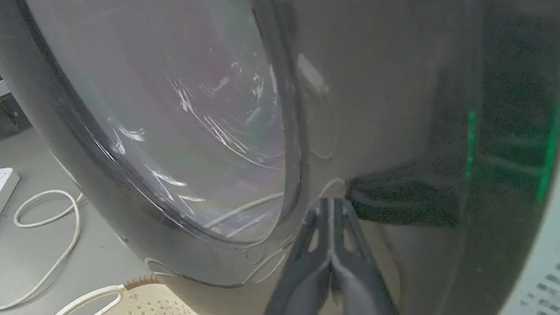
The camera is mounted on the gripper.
**Question:** Range to the surface at <74, 5>?
(A) 30.7 centimetres
(B) 65.5 centimetres
(C) 139.4 centimetres
(D) 14.4 centimetres
**Answer:** (A) 30.7 centimetres

**Question:** Is the camera closer to the surface at <185, 207> than to the surface at <519, 312>?
(A) No
(B) Yes
**Answer:** (A) No

**Question:** Is the surface at <79, 94> or the surface at <526, 143> the nearer one?
(A) the surface at <79, 94>
(B) the surface at <526, 143>
**Answer:** (B) the surface at <526, 143>

**Question:** Tell me the distance from the viewpoint to the surface at <173, 253>.
(A) 18.8 centimetres
(B) 31.4 centimetres
**Answer:** (B) 31.4 centimetres

**Question:** Need depth of the surface at <143, 140> from the camera.
(A) 55.2 centimetres
(B) 35.2 centimetres
(C) 22.4 centimetres
(D) 86.6 centimetres
**Answer:** (B) 35.2 centimetres

**Question:** I need the actual distance from the surface at <185, 207> to the surface at <79, 94>, not the on-screen one.
(A) 7.5 centimetres
(B) 15.5 centimetres
(C) 32.3 centimetres
**Answer:** (B) 15.5 centimetres

